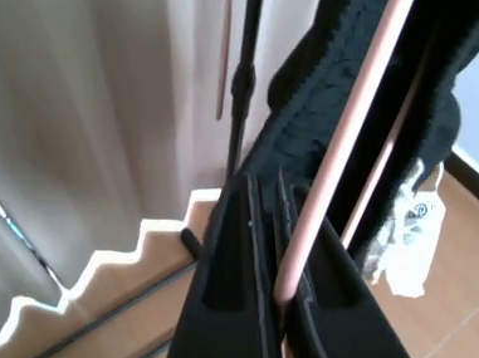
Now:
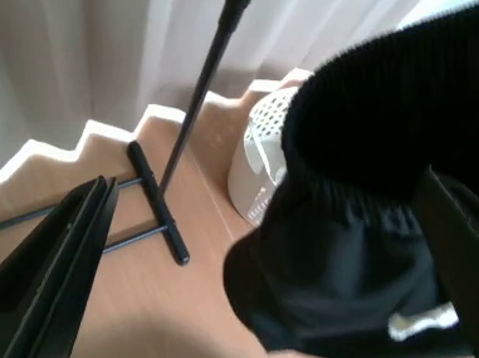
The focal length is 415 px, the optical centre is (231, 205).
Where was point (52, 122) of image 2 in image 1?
[112, 230]
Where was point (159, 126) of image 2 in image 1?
[204, 208]
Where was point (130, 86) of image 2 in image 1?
[171, 181]
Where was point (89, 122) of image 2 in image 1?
[143, 221]
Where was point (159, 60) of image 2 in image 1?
[192, 153]
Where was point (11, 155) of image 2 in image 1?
[82, 269]
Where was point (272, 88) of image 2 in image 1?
hidden
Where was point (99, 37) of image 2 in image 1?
[137, 147]
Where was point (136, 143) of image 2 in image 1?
[187, 230]
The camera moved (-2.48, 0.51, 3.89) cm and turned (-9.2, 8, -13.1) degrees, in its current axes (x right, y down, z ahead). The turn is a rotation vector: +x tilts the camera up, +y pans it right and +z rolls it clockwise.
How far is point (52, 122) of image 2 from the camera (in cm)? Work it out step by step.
In image 1: (112, 230)
Lens distortion: small
Corrected for the turn = (112, 230) rotated by (9.2, -8, 13.1) degrees = (50, 127)
Disparity in y = 127 - 122 = 5 px, too small to triangulate
Depth ≈ 109.7 cm
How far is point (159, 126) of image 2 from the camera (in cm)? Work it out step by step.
In image 1: (204, 208)
Lens distortion: small
Corrected for the turn = (204, 208) rotated by (9.2, -8, 13.1) degrees = (152, 128)
Disparity in x = 152 - 159 = -7 px, too small to triangulate
Depth ≈ 136.8 cm
